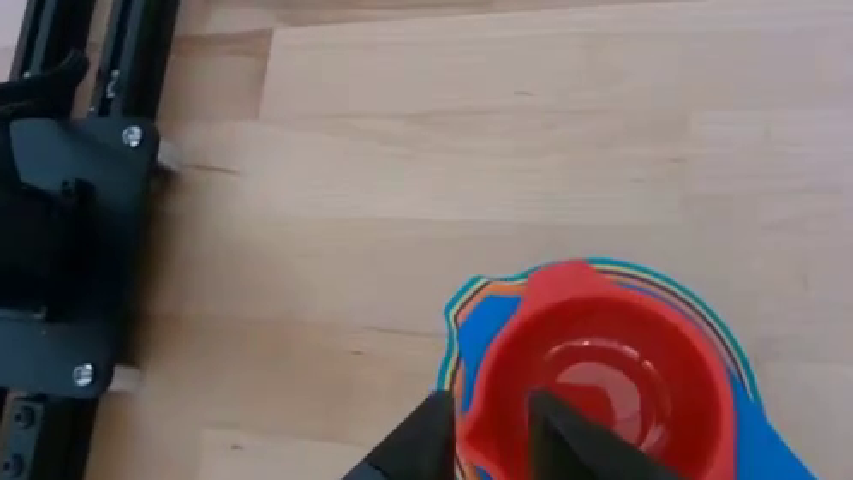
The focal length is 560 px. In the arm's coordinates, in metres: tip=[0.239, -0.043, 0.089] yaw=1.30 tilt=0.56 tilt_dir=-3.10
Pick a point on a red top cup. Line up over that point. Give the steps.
Red top cup: pixel (612, 393)
Where the gripper would land: (499, 412)
Gap right in the picture ≈ 0.028 m
Gap up in the picture ≈ 0.005 m
Picture right, in the arm's axes = (cos(yaw), sin(yaw)) = (cos(1.30), sin(1.30)) = (0.267, 0.964)
Picture up, in the arm's axes = (-sin(yaw), cos(yaw)) = (-0.964, 0.267)
Move = gap right × picture right + gap up × picture up = 0.028 × (0.267, 0.964) + 0.005 × (-0.964, 0.267) = (0.003, 0.028) m
Goal = tip + move = (0.239, -0.043) + (0.003, 0.028) = (0.242, -0.015) m
Distance to move = √(0.003² + 0.028²) = 0.028 m
Lined up to begin with (within 0.02 m)? 0.028 ≥ 0.02, so no
